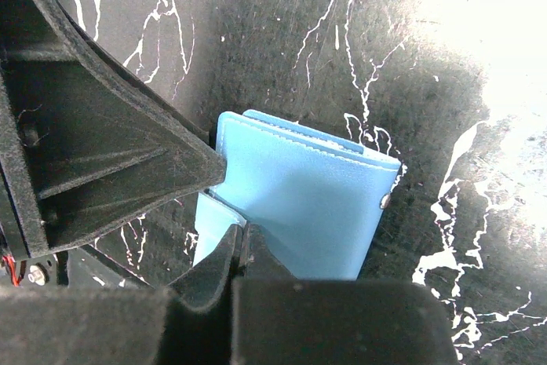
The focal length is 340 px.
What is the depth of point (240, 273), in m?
0.10
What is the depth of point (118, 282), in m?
0.25
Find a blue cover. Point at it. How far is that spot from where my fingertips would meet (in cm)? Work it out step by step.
Where the fingertips would meet: at (243, 232), depth ≈ 14.9 cm
Blue cover: at (308, 184), depth ≈ 13.7 cm
Ahead = object depth - fingertip depth = 13.7 - 14.9 = -1.2 cm
Right of the fingertips ≈ 2.7 cm
Down from the fingertips ≈ -2.1 cm
Straight-line distance = √(ahead² + right² + down²) = √((-1.2)² + 2.7² + (-2.1)²) = 3.6 cm
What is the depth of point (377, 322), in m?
0.03
